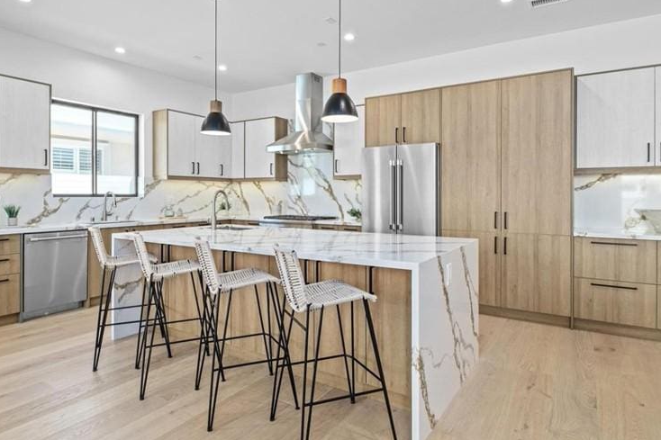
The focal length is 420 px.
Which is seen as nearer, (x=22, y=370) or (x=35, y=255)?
(x=22, y=370)

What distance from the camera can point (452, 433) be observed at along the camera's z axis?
2195mm

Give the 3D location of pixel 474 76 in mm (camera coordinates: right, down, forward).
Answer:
(1640, -1642, 4728)

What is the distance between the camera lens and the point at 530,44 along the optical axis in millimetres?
4399

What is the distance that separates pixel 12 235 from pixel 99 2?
7.47 feet

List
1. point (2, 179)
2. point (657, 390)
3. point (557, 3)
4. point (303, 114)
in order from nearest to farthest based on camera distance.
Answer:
point (657, 390)
point (557, 3)
point (2, 179)
point (303, 114)

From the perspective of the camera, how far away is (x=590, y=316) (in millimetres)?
3808

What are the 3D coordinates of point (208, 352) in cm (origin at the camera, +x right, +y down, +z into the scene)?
(-79, 85, 271)

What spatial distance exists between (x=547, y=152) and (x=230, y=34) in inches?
133

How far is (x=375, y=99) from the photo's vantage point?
16.2 feet

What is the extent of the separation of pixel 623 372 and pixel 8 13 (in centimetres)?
583

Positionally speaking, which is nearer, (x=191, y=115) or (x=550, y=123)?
(x=550, y=123)

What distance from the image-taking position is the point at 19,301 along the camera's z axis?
3.92 m

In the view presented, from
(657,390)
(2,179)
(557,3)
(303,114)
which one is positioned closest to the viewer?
(657,390)

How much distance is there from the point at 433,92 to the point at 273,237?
263 cm

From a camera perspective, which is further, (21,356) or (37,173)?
(37,173)

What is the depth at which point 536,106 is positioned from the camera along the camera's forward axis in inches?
156

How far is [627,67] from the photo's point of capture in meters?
3.89

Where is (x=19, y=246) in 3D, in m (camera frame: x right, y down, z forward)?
(-2.94, 0.25, 3.90)

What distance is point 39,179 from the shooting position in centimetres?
450

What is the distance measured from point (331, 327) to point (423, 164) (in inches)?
98.0

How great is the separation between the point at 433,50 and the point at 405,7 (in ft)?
4.13

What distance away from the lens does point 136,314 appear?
3.62 m
